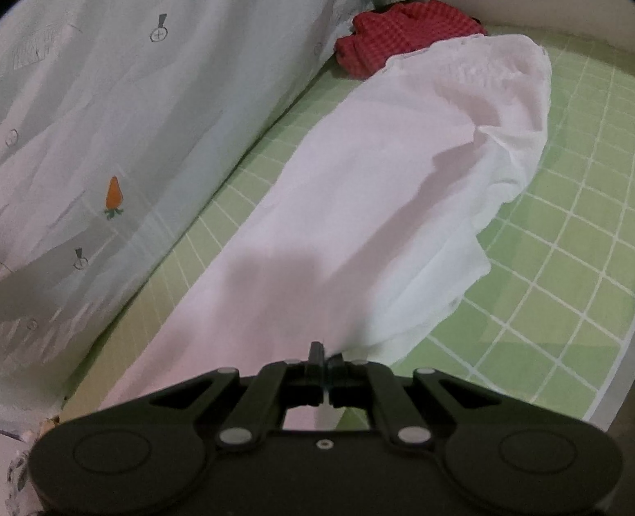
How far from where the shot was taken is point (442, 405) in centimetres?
6.3

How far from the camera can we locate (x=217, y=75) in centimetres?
41.3

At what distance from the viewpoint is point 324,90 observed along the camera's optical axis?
54.3cm

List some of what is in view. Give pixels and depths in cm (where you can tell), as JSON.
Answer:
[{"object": "red cloth", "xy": [403, 30], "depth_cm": 41.6}, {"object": "green grid mat", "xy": [566, 284], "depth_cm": 16.4}, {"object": "white garment", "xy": [387, 218]}, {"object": "pale printed shirt", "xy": [117, 133], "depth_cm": 36.0}]

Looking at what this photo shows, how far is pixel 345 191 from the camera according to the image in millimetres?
296

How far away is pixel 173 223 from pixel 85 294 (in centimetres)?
22.4

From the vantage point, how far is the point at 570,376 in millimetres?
134

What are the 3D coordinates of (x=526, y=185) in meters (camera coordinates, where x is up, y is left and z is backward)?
(0.065, -0.181, -0.215)

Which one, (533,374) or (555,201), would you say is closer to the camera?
(533,374)

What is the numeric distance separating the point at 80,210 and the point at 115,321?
10.04 inches

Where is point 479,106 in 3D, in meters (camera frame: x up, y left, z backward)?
(0.154, -0.161, -0.249)

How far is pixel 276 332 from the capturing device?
0.872 ft

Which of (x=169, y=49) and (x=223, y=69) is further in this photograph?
(x=223, y=69)

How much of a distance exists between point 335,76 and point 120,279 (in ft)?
1.921

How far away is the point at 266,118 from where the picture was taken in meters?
0.519

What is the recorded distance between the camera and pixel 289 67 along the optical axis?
482 mm

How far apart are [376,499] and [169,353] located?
36.8 centimetres
